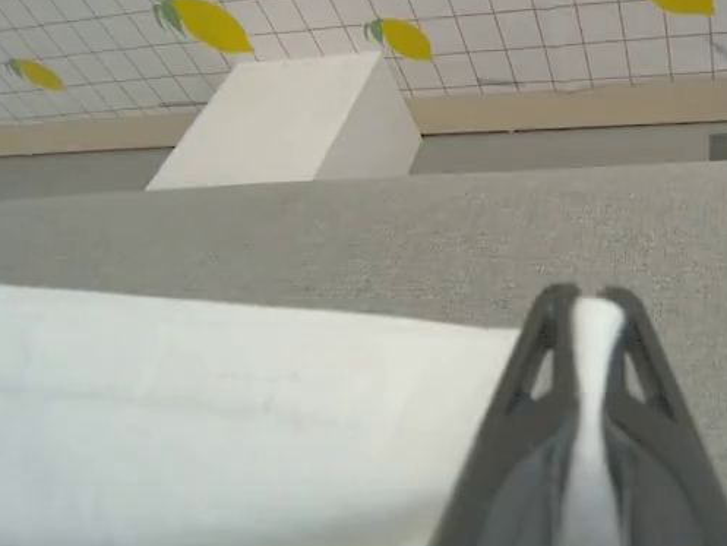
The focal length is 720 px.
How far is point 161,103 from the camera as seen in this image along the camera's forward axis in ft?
3.843

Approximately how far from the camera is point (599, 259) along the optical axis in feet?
0.986

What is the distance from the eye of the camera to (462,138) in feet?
3.307

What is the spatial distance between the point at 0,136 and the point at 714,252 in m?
1.358

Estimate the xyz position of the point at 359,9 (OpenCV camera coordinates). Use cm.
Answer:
(-0.5, -32.0, 89.3)

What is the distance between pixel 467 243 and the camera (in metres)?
0.341

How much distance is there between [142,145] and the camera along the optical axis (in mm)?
1274

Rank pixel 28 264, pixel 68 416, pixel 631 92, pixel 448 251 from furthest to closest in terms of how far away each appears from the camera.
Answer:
pixel 631 92 → pixel 28 264 → pixel 448 251 → pixel 68 416

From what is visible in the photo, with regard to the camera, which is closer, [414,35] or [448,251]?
[448,251]

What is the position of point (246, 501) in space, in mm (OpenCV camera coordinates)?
(-20, 42, 144)

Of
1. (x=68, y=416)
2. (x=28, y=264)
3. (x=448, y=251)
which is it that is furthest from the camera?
(x=28, y=264)

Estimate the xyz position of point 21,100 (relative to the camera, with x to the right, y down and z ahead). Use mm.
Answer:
(-528, -276, 1289)

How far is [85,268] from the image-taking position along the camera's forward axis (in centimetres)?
44.4

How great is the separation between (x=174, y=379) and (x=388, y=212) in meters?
0.243

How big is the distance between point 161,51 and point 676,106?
0.706m

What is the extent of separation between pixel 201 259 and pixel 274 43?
25.71 inches

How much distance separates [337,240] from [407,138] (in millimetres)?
645

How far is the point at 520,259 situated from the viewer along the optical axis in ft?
1.048

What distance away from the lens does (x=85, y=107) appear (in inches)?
49.22

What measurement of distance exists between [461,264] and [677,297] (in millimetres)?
102

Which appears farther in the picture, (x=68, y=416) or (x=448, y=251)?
(x=448, y=251)

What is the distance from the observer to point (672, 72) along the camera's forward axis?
2.582ft
